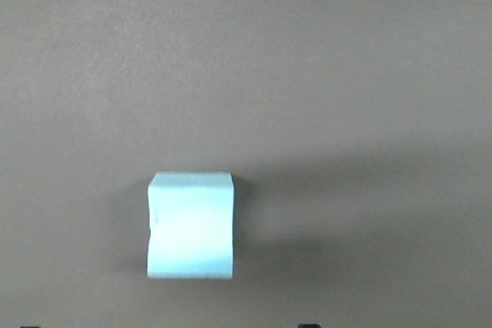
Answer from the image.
| the small sky-blue foam-like cube breadth (cm) | 5.6 |
| the small sky-blue foam-like cube camera distance (cm) | 28.7 |
